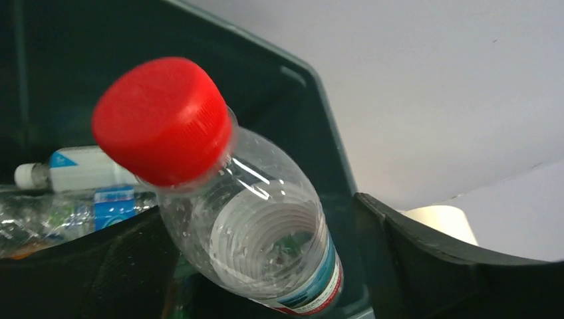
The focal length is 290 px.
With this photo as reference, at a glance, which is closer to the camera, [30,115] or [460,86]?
[30,115]

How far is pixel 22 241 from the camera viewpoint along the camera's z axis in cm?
32.7

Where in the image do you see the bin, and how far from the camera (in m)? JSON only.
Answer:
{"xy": [319, 119], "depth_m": 0.307}

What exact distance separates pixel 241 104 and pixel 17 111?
0.724 feet

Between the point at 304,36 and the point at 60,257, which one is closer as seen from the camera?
the point at 60,257

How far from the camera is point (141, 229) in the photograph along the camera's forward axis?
0.100m

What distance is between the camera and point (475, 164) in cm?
76.7

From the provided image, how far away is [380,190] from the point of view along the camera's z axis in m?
0.860

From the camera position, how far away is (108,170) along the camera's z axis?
0.339 meters

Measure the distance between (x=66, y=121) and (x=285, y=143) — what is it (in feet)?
0.787

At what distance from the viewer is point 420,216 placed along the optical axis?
0.677 m

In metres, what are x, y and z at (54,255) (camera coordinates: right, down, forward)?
(-0.060, 0.024, 0.074)

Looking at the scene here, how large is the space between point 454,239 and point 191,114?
84 mm

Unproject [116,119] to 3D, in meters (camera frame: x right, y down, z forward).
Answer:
(-0.046, -0.012, 0.078)

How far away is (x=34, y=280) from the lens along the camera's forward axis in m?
0.057

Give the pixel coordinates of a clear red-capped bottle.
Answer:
[253,219]

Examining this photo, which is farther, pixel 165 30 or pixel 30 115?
pixel 30 115

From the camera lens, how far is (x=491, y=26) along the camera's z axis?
0.387 metres
